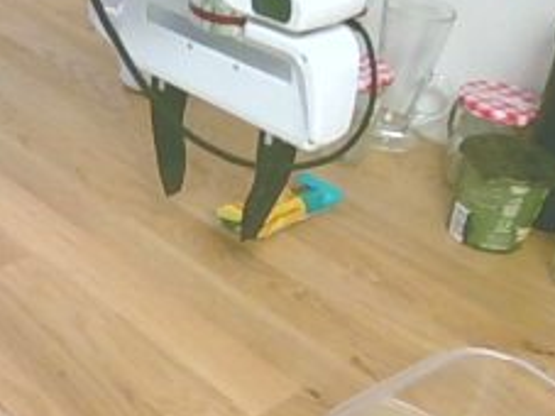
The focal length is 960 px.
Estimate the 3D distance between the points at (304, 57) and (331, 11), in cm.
3.1
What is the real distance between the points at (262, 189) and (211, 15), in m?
0.124
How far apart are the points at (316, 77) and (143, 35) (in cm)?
16.6
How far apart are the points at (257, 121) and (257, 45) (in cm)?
5.0
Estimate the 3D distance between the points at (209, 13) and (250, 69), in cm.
4.5
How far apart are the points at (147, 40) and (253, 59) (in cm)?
10.1
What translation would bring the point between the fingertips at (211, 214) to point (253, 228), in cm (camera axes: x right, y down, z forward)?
2.8, 1.5, -4.0
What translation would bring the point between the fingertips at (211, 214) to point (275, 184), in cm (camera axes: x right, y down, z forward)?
4.2, -1.4, -6.1
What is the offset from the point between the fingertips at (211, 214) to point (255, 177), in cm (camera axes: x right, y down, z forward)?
2.7, -1.8, -6.8
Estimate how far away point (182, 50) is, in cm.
67.1
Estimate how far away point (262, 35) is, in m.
0.597
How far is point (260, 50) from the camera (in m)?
0.620
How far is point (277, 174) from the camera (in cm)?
67.3
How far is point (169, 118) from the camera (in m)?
0.718
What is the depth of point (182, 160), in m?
0.748
